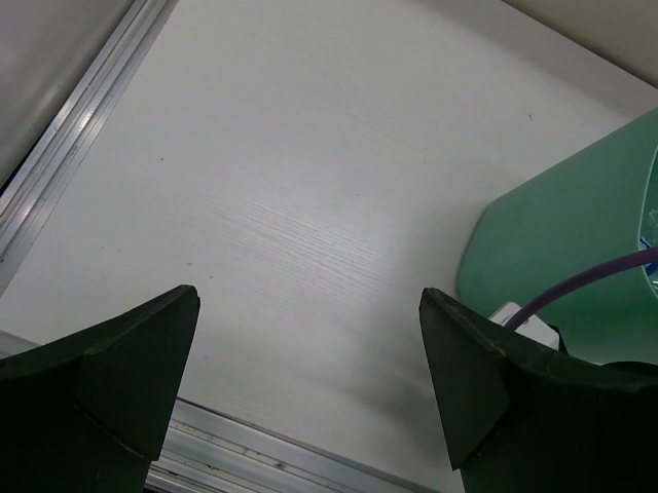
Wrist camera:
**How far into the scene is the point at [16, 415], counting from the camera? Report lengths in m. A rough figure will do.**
roughly 0.06 meters

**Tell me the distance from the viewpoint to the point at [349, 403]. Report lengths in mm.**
roughly 459 millimeters

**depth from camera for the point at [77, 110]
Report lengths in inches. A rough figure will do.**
roughly 18 inches

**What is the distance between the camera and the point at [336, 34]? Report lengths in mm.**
roughly 542 millimeters

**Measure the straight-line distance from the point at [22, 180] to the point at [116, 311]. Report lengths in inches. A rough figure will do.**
roughly 7 inches

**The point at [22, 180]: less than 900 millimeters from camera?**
yes

